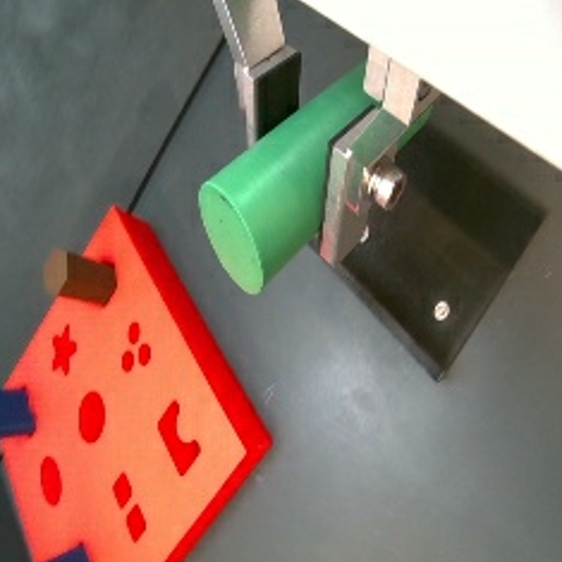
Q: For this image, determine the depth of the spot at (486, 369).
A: 26.7 cm.
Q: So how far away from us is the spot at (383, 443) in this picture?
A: 28.9 cm.
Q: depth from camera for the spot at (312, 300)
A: 32.8 cm.
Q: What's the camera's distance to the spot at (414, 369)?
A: 28.7 cm.
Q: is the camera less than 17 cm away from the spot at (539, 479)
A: No.
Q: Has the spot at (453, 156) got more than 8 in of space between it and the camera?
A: Yes.
